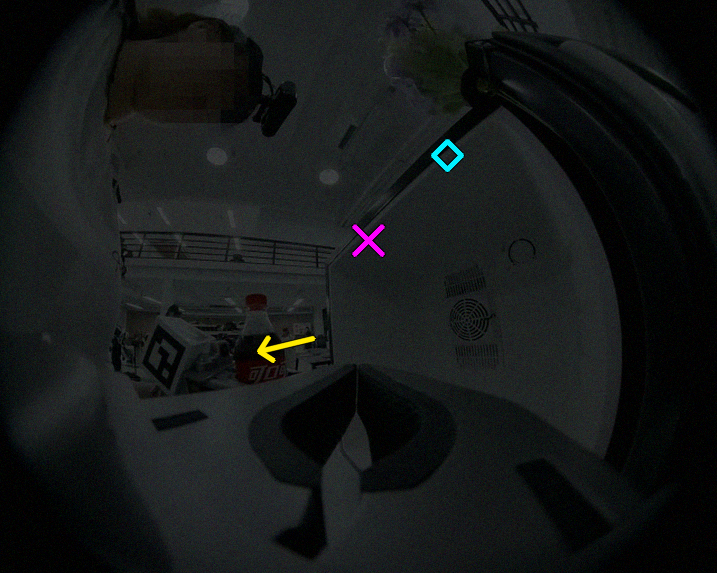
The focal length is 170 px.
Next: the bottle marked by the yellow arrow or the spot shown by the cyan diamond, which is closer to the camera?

the spot shown by the cyan diamond

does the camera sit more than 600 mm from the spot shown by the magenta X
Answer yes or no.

no

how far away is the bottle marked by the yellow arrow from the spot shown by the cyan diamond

about 281 mm

